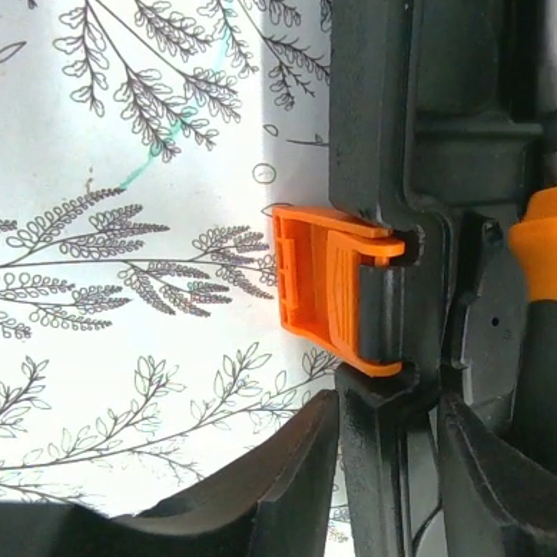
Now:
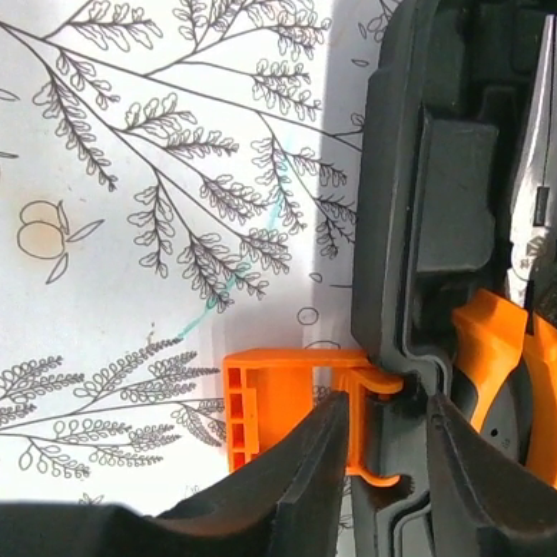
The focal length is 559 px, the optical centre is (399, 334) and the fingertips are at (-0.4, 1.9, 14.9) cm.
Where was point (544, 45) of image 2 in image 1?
out of view
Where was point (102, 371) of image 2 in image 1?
[37, 219]
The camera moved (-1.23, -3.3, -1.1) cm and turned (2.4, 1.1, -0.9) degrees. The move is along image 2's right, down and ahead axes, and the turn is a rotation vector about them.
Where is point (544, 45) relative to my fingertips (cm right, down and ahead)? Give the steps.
Match in image 1: out of view, so can't triangulate
Depth by eye ≈ 13.8 cm
Right of the camera = (x - centre x) · depth / focal length = (544 - 399) · 13.8 / 559 = 3.6 cm
Down from the camera = (y - centre y) · depth / focal length = (45 - 334) · 13.8 / 559 = -7.1 cm
From the fingertips = (right, down, depth) - fingertips = (3.6, -7.1, 13.8) - (-0.4, 1.9, 14.9) = (4.0, -9.0, -1.1) cm
Would closing now pinch that exact spot? no
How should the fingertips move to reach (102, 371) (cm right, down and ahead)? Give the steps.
Match in image 1: (37, 219)
Lens distortion: small
With the camera's turn undone = (37, 219) rotated by (-2.4, -1.1, 0.9) degrees = (26, 236)
Parallax in y = 236 - 371 = -135 px
Pixels from centre = 236 - 334 = -98 px
Depth = (focal length · move down - pixels from centre · move ahead) / parallax = (559 · (-3.3) - (-98) · (-1.1)) / (-135) = (-1844.7 - 107.8) / (-135) = -1952.5 / (-135) = 14.5 cm
Right of the camera = (x - centre x) · depth / focal length = (102 - 399) · 14.5 / 559 = -7.7 cm
Down from the camera = (y - centre y) · depth / focal length = (371 - 334) · 14.5 / 559 = 1.0 cm
From the fingertips = (right, down, depth) - fingertips = (-7.7, 1.0, 14.5) - (-0.4, 1.9, 14.9) = (-7.3, -0.9, -0.4) cm
Would closing now pinch that exact spot? no
